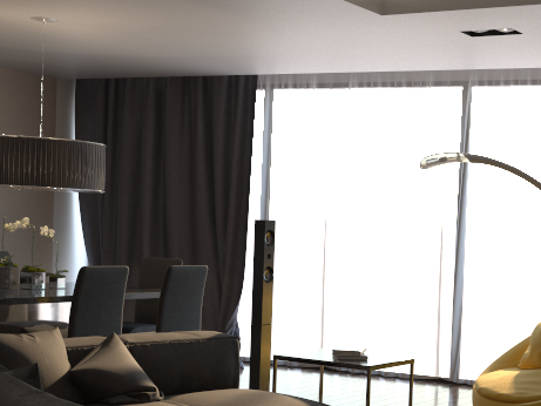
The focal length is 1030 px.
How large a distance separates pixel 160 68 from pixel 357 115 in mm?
1673

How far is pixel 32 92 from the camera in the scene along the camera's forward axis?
982cm

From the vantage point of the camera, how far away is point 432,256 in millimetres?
8455

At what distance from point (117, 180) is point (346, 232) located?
2371 millimetres

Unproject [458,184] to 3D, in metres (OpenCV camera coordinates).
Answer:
(1.54, -0.16, 8.41)

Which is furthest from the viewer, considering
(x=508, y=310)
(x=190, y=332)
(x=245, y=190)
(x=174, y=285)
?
(x=245, y=190)

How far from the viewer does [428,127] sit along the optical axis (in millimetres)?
8487

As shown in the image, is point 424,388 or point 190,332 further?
point 424,388

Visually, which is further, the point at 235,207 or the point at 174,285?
the point at 235,207

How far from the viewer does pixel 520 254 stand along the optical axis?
317 inches

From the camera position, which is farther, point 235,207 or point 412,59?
point 235,207

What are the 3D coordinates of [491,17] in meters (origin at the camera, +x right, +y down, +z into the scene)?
(1.27, -1.08, 5.93)

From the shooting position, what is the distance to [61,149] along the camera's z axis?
671cm

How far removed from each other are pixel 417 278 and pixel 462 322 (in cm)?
53

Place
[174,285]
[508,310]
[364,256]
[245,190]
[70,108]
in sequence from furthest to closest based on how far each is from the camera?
[70,108] → [245,190] → [364,256] → [508,310] → [174,285]

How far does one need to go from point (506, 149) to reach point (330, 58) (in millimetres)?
1605

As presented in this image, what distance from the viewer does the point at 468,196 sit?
27.3 ft

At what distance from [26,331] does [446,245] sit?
11.1ft

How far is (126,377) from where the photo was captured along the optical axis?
181 inches

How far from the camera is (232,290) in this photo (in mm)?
9345

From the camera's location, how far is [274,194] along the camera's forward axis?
9312 mm

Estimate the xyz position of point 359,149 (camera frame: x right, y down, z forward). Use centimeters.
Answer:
(76, -46, 885)

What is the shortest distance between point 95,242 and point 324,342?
8.42ft
